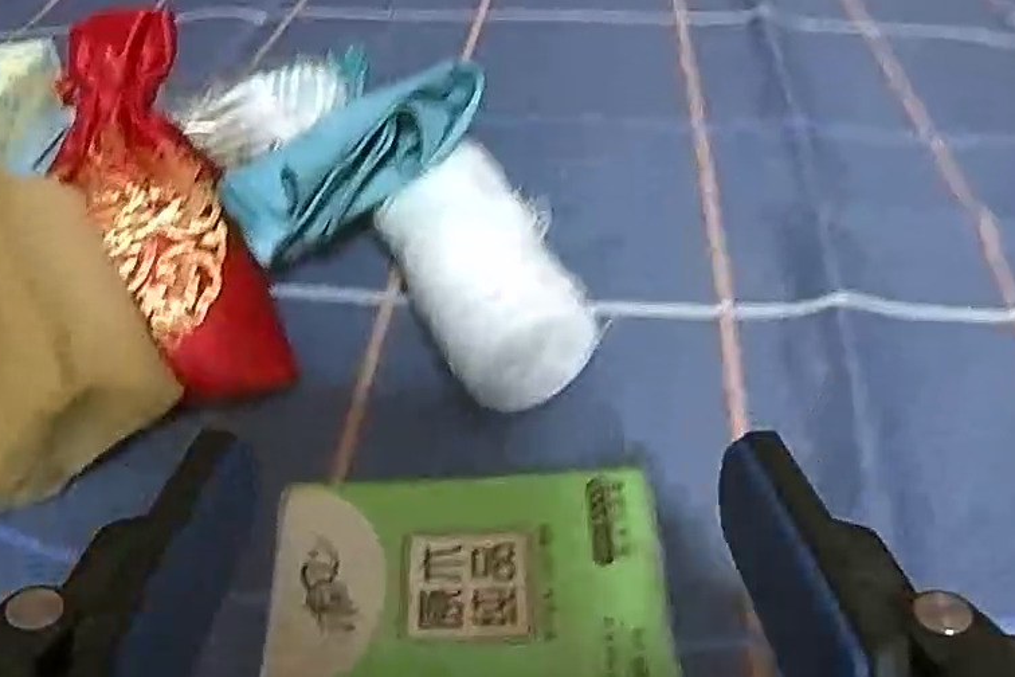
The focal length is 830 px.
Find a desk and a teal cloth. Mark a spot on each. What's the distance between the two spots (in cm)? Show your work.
Desk: at (1012, 243), depth ~ 21.6 cm
Teal cloth: at (361, 163), depth ~ 21.4 cm
Gap in the image plane ~ 19.5 cm
Depth gap = 21.6 - 21.4 = 0.2 cm
Total distance = sqrt(gap in the image plane**2 + depth gap**2) = sqrt(19.5**2 + 0.2**2) = 19.5 cm
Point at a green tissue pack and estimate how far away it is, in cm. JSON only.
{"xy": [475, 613], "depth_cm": 12.2}
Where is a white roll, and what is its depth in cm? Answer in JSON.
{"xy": [489, 290], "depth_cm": 18.2}
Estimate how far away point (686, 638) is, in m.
0.139
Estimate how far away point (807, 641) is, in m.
0.081
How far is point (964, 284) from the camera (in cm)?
20.5
